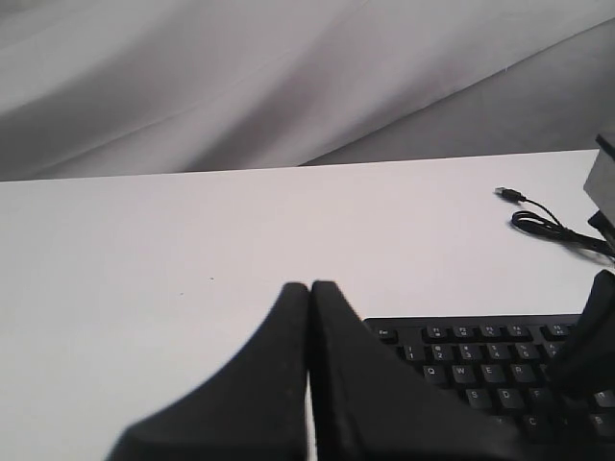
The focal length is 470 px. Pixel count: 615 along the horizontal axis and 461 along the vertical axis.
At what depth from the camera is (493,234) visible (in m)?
0.486

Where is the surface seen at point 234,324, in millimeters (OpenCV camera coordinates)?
(-60, 98, 403)

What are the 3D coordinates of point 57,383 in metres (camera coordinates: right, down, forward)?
(-0.188, 0.132, 0.363)

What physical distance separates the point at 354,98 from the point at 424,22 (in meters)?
0.150

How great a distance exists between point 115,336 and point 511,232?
0.389 m

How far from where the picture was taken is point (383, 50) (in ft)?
2.339

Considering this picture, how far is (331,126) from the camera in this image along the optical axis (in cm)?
78.9

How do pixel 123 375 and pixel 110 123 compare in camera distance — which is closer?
pixel 123 375

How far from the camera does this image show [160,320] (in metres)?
0.411

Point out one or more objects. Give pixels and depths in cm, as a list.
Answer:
- keyboard (480,360): 32.7 cm

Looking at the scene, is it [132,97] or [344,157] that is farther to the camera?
[344,157]

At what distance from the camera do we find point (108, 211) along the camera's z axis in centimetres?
56.1

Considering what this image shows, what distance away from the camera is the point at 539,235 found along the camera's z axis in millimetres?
478

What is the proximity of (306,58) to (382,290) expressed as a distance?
41.7 centimetres

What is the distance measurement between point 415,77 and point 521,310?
17.82 inches

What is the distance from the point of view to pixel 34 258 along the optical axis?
1.616ft

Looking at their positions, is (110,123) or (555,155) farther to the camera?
(110,123)

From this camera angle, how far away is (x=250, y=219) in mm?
533
